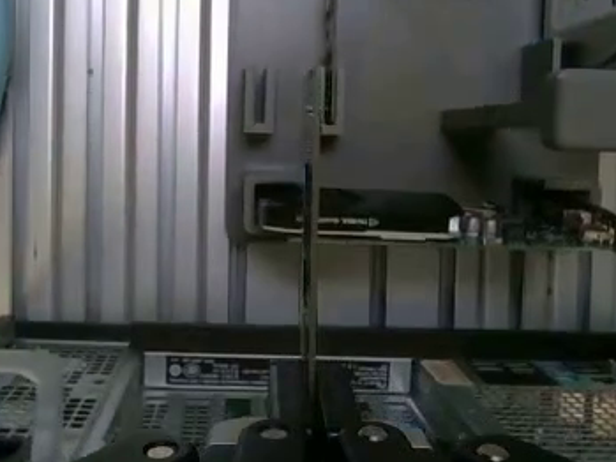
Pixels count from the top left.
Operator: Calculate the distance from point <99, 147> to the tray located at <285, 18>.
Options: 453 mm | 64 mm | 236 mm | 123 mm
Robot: 123 mm
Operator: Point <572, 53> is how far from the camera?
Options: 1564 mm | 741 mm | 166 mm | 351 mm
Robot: 351 mm
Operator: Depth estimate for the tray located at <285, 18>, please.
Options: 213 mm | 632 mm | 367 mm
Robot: 367 mm
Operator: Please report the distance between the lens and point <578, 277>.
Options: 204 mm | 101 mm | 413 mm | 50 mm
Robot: 413 mm
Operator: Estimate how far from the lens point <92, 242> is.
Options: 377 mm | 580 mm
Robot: 377 mm
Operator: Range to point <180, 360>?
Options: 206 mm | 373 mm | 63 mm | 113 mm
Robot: 373 mm
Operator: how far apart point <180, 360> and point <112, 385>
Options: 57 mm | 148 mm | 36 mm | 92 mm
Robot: 57 mm
